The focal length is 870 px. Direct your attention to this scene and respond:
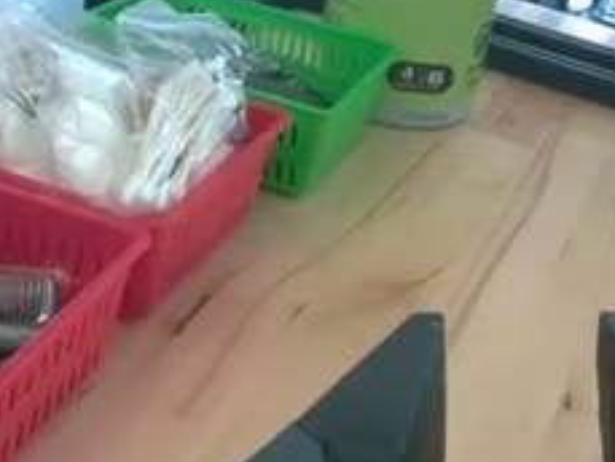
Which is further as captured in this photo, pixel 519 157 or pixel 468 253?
pixel 519 157

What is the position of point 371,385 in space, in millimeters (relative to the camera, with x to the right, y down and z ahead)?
(6, 14, 83)

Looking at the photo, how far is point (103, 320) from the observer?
309 mm

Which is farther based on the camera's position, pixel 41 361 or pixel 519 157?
pixel 519 157

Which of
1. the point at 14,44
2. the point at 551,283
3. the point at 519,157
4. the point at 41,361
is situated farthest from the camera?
the point at 519,157

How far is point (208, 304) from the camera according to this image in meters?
0.375

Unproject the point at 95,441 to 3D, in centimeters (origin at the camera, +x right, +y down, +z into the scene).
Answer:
(-6.9, 7.0, 30.9)

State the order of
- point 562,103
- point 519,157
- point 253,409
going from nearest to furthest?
point 253,409 < point 519,157 < point 562,103

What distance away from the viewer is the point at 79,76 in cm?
35.0

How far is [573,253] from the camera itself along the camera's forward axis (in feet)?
1.430

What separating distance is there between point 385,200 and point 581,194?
121 mm

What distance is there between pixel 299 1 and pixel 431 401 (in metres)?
0.625

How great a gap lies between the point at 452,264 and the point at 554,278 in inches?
2.03

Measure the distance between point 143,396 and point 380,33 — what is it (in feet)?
0.881

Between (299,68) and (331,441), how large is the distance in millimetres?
462

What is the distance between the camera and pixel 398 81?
0.518 meters

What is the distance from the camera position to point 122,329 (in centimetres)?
35.7

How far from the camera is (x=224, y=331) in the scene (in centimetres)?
36.1

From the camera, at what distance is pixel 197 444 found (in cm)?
31.1

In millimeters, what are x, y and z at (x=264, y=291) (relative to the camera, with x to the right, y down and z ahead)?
(-17, 26, 385)

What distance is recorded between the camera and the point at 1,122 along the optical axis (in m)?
0.363

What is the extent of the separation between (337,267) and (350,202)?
0.194 ft

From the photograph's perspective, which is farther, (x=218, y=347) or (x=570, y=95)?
(x=570, y=95)
